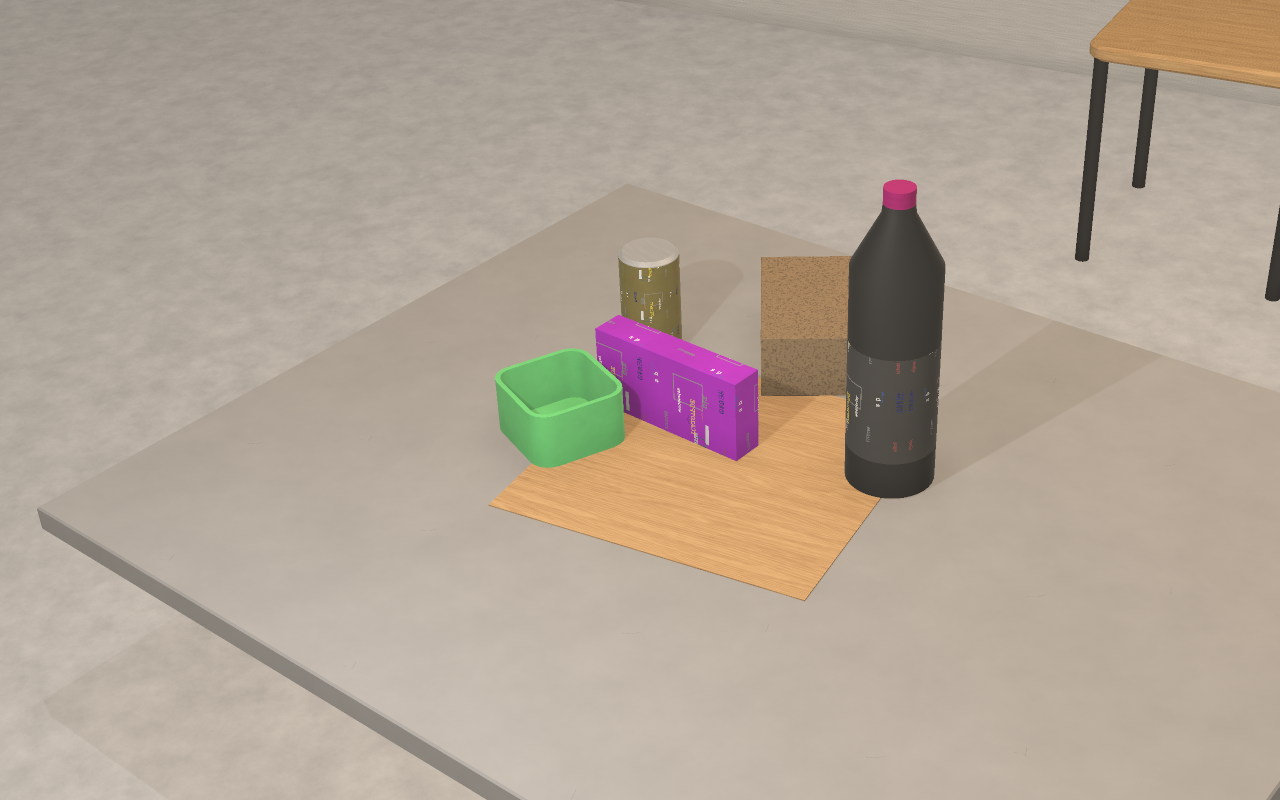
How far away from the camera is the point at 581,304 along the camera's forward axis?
2082 mm

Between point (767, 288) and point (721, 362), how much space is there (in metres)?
0.196

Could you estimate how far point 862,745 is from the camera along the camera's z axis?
144.0cm

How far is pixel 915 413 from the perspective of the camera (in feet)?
5.499

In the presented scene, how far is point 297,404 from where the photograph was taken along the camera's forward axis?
1.921m

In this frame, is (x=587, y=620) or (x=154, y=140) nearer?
(x=587, y=620)

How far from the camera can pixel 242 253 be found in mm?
3814

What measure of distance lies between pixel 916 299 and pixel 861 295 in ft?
0.166

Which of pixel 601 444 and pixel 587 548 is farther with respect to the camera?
pixel 601 444

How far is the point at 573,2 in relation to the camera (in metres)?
5.057

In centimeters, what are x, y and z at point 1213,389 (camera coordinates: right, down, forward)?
(60.1, -1.1, 186.8)

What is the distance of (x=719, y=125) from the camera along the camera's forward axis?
4280 millimetres

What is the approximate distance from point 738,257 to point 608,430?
17.26 inches

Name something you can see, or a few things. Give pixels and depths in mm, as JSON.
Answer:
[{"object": "can", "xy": [651, 284], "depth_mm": 1909}, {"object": "box", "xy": [804, 325], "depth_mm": 1873}]

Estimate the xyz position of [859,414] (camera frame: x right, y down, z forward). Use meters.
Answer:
(0.208, 0.014, 1.692)

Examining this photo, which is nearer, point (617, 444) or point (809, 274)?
point (617, 444)

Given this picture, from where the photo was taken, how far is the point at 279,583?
1.655 m

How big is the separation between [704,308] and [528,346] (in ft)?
0.698
